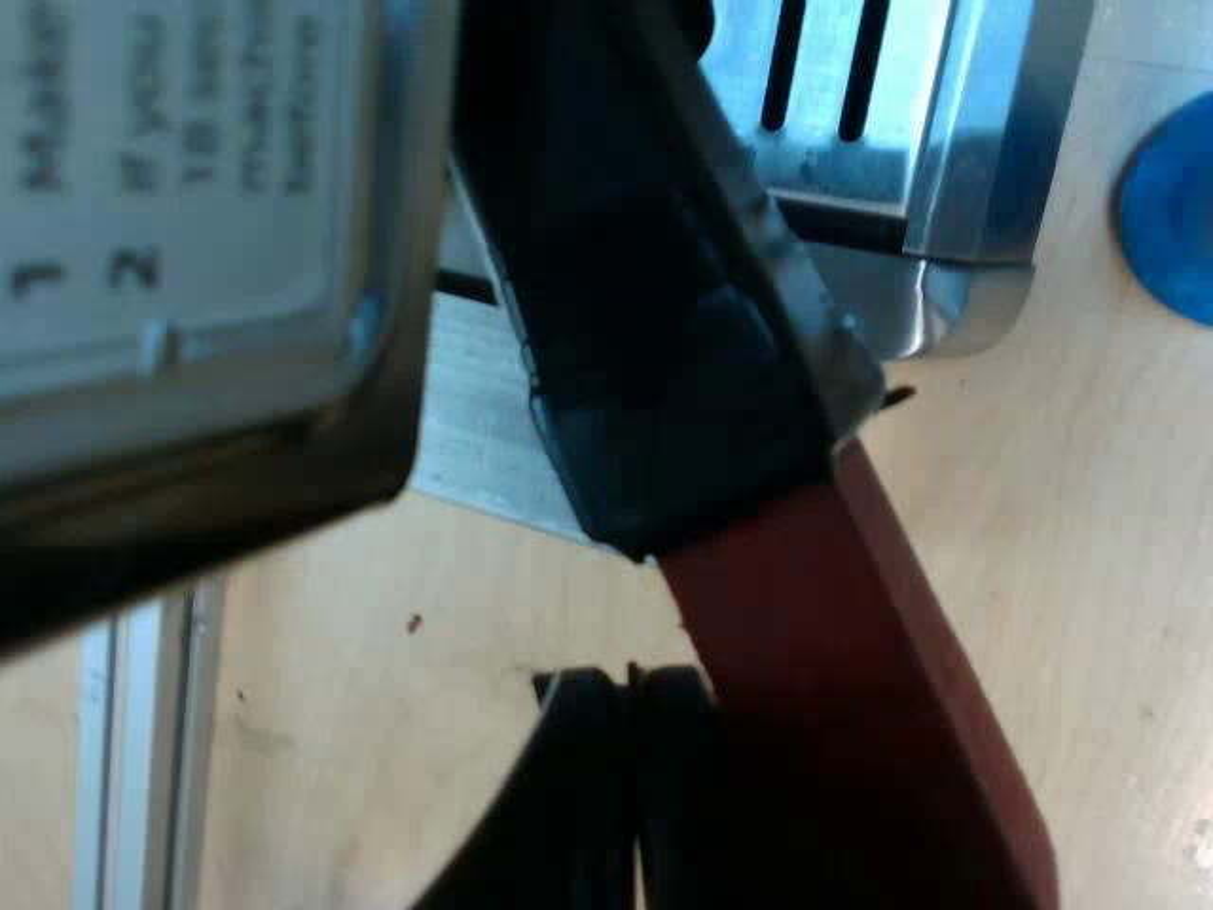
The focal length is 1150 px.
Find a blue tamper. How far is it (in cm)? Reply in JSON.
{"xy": [1172, 209], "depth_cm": 24.2}
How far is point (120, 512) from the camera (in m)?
0.061
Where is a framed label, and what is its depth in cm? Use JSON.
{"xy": [171, 190], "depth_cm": 5.7}
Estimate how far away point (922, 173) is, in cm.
21.1
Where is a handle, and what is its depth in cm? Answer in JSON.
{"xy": [654, 323], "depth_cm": 9.0}
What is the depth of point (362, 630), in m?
0.338
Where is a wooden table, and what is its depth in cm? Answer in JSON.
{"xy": [1062, 493], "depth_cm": 26.8}
